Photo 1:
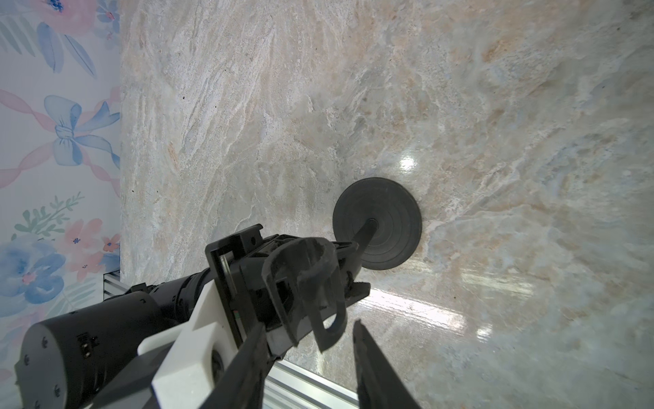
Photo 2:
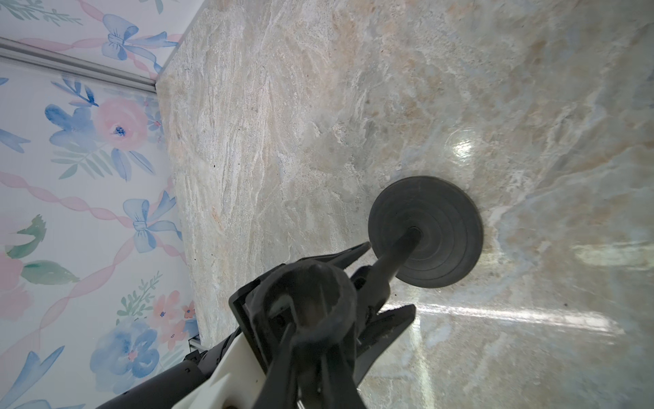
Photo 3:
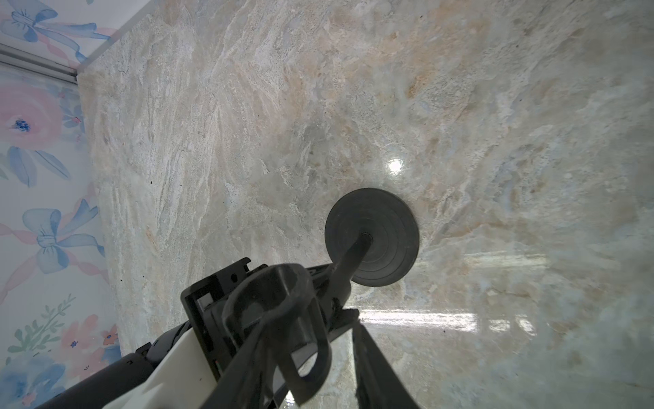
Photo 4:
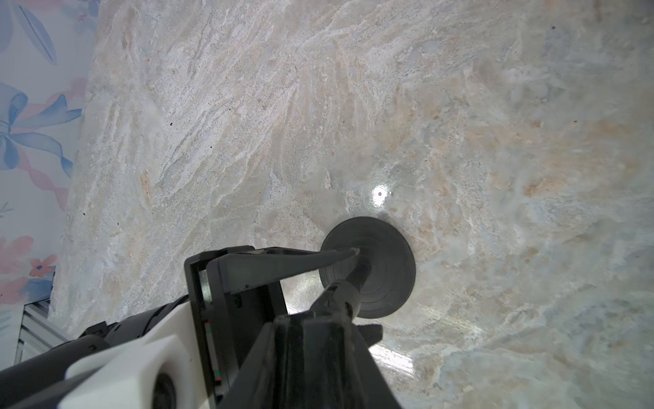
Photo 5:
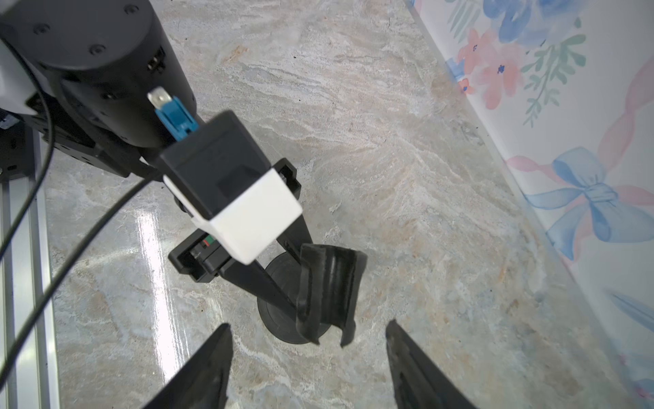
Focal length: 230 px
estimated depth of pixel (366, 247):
0.35 m.
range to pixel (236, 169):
0.08 m.
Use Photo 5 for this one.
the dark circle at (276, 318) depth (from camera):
0.30 m.
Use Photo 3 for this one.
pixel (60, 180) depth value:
0.57 m.
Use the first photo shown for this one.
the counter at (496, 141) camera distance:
0.25 m.
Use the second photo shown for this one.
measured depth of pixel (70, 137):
0.56 m.
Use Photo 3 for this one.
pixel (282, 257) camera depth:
0.35 m.
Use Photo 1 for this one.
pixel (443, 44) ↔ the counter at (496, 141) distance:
0.12 m.
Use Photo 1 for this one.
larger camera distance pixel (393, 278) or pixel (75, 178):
Pixel (75, 178).
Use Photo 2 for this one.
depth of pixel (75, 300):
0.52 m.
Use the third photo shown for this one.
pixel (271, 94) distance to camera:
0.34 m.
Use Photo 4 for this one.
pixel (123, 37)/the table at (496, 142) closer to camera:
The table at (496, 142).
